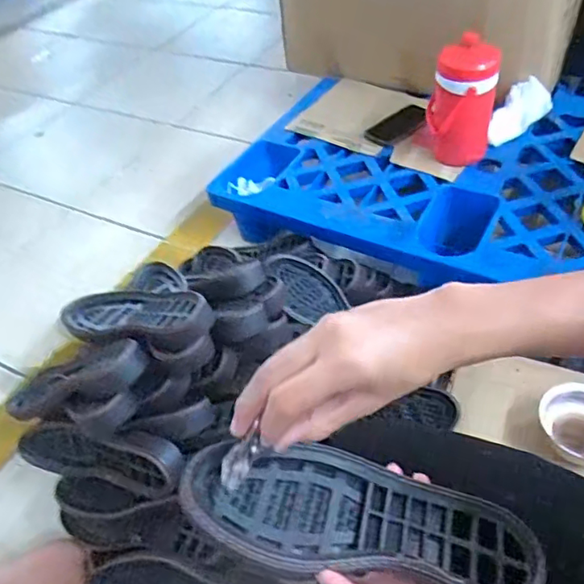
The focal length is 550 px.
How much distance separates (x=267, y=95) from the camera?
1.73m

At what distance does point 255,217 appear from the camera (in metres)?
1.11

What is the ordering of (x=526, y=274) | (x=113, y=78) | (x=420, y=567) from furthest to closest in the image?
(x=113, y=78), (x=526, y=274), (x=420, y=567)

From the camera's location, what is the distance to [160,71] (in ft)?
6.13

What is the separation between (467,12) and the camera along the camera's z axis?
4.338ft

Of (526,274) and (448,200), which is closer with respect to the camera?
(526,274)

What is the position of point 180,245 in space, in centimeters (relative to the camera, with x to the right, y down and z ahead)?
(-24.8, -10.5, 123.2)

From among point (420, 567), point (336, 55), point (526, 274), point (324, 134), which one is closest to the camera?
point (420, 567)

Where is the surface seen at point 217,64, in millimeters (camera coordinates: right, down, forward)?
(-251, -771, 1836)

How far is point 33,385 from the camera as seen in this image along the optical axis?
820 millimetres

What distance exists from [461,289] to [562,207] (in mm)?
704

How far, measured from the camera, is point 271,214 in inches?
42.12

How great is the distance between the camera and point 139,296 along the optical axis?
0.80 m

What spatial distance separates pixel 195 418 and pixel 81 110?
1.40 m

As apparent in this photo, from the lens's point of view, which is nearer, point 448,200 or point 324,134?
point 448,200

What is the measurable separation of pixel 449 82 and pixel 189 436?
28.52 inches

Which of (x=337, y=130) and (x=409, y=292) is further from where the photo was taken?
(x=337, y=130)

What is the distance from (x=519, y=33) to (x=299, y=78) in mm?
635

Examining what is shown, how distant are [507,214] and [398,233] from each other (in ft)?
0.65

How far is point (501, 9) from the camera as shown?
130.6 cm

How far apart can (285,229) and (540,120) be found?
1.955 ft

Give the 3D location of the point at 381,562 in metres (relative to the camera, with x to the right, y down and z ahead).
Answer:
(0.059, 0.178, 0.363)

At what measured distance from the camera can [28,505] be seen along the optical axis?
2.890ft
